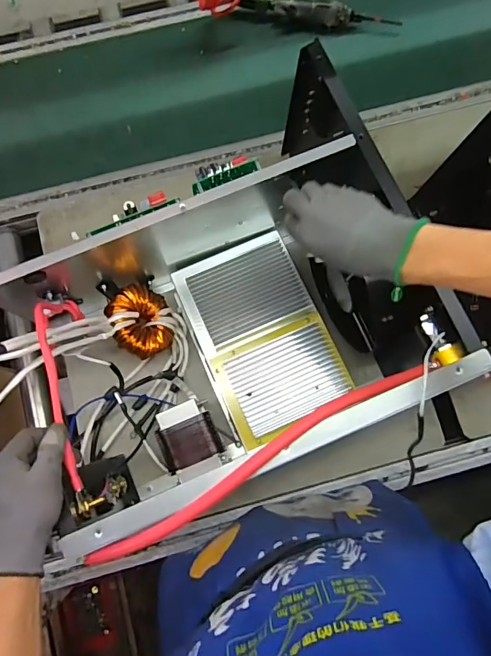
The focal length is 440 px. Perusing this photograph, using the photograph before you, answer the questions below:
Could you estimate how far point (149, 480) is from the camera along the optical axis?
29.29 inches

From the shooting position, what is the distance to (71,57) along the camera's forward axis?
2.892 ft

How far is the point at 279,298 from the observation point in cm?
69.7

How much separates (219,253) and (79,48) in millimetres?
559

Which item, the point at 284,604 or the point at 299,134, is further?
the point at 299,134

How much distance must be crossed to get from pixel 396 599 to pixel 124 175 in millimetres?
799

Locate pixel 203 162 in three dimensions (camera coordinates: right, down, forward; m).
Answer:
(-0.083, -0.322, 0.851)

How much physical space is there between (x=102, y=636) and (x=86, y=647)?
3.9 cm

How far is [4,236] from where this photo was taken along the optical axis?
0.834m

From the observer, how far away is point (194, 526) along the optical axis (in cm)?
73.5

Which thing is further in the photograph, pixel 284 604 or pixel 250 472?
pixel 250 472

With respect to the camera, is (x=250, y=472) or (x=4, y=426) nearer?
(x=250, y=472)

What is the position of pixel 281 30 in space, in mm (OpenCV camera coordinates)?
(73, -621, 912)

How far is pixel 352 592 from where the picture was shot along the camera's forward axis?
313mm

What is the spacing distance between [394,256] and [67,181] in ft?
2.207

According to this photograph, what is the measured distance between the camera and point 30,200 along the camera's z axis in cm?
82.4

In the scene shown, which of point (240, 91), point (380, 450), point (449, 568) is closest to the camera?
point (449, 568)

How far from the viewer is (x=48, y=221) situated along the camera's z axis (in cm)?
81.3

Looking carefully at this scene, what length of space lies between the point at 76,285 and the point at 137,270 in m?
0.099

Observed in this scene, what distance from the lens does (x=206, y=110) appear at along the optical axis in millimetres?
856

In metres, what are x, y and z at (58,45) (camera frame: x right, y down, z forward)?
(-0.387, -0.584, 0.888)

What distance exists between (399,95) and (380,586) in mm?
878

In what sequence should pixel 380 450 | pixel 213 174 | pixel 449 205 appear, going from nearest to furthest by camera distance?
1. pixel 213 174
2. pixel 449 205
3. pixel 380 450
